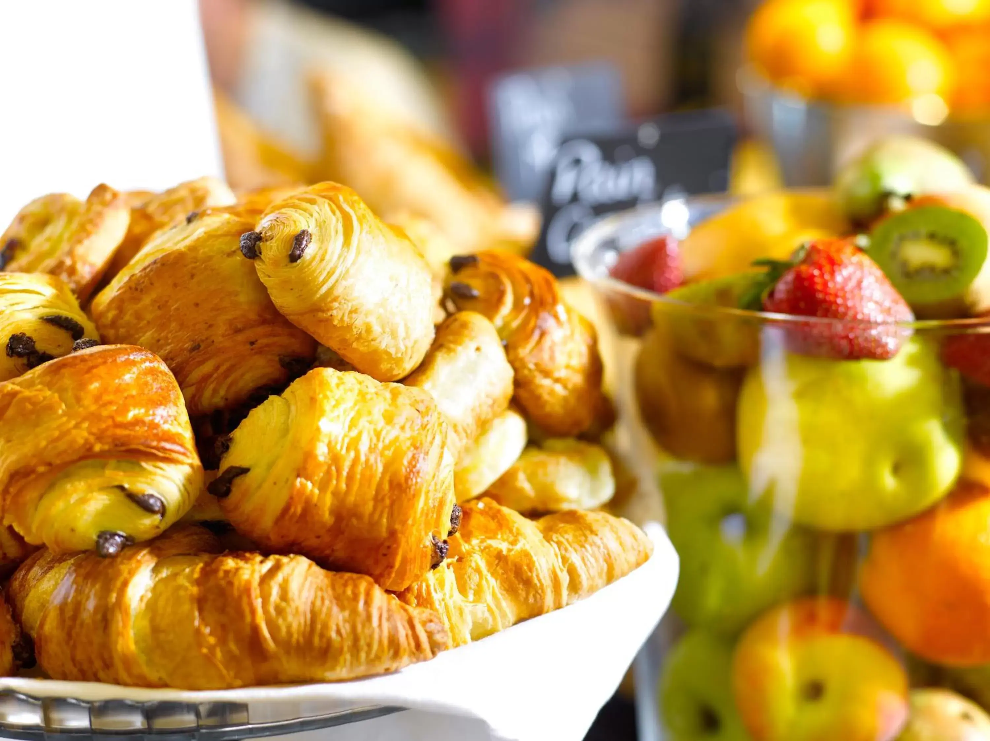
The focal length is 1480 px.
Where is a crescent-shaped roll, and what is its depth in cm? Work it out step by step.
Position in the image: (211, 617)
Edges: (12, 602), (445, 635)
Size in pixels = sqrt((445 - 12)^2 + (635 - 602)^2) = 434 px
Actual size ≈ 11.1 cm
Depth = focal length * actual size / size in pixels = 1480 * 11.1 / 434 = 37.9 cm
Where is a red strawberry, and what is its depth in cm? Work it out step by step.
Position in the image: (840, 300)
Edges: (760, 262), (903, 339)
Size in pixels = sqrt((903 - 760)^2 + (339 - 262)^2) = 162 px
Actual size ≈ 5.1 cm
Depth = focal length * actual size / size in pixels = 1480 * 5.1 / 162 = 46.6 cm
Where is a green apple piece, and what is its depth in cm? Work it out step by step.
Position in the image: (850, 435)
Edges: (738, 437), (963, 433)
Size in pixels = sqrt((963 - 738)^2 + (437 - 433)^2) = 225 px
Actual size ≈ 7.2 cm
Depth = focal length * actual size / size in pixels = 1480 * 7.2 / 225 = 47.4 cm
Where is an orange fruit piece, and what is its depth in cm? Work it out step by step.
Position in the image: (896, 65)
Edges: (846, 69), (951, 60)
Size in pixels = sqrt((951 - 846)^2 + (69 - 60)^2) = 105 px
Actual size ≈ 5.6 cm
Depth = focal length * actual size / size in pixels = 1480 * 5.6 / 105 = 78.9 cm
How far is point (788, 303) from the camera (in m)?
0.470
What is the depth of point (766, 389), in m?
0.477
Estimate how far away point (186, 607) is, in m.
0.375
